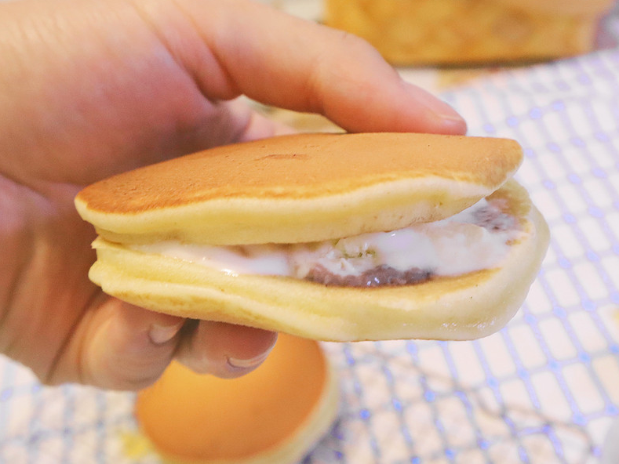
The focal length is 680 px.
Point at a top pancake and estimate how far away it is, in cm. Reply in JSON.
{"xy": [298, 187], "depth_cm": 13.0}
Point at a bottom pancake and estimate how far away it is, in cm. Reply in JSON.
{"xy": [333, 303], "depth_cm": 13.8}
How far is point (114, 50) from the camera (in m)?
0.20
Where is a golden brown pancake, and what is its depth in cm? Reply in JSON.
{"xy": [316, 212], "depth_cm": 12.9}
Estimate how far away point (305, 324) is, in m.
0.14
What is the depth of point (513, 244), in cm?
15.4
